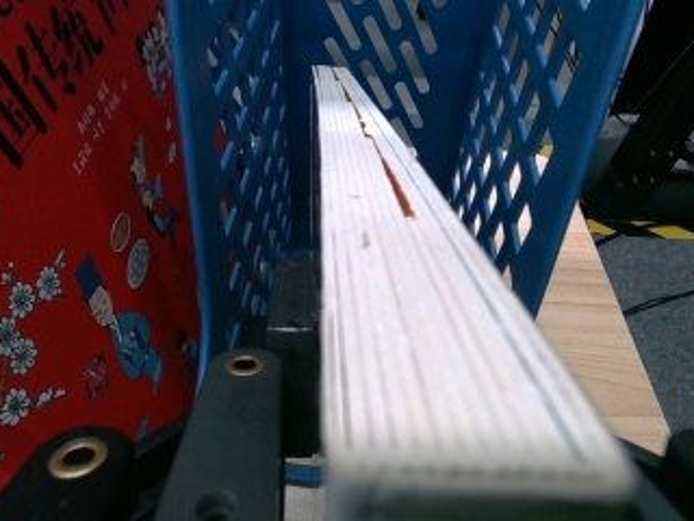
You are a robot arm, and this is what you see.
Depth comparison between point (636, 79) and point (450, 83): which is farther? Answer in a sentence.
Answer:
I think point (636, 79).
What's the distance from my viewpoint to point (157, 452)? Tell me briefly.
Answer:
70 mm from the camera.
How far is point (636, 79) away from point (31, 220)? Tell me briefly.
Answer:
approx 1314 mm
